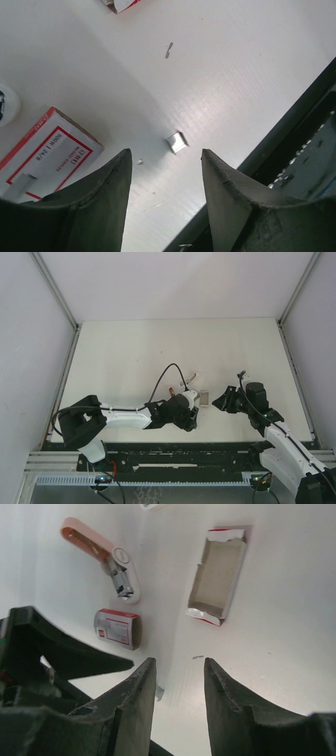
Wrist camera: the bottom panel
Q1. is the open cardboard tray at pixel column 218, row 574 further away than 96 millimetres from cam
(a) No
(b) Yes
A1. b

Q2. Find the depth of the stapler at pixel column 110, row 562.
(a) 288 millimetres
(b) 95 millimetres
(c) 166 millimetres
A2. a

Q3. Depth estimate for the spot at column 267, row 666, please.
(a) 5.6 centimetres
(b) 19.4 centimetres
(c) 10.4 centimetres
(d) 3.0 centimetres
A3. b

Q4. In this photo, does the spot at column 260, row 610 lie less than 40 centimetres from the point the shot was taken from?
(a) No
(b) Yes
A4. b

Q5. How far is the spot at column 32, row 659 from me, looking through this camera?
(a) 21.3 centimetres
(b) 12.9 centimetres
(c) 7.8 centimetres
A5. a

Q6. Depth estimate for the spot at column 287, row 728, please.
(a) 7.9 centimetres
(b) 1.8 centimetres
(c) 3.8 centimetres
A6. c

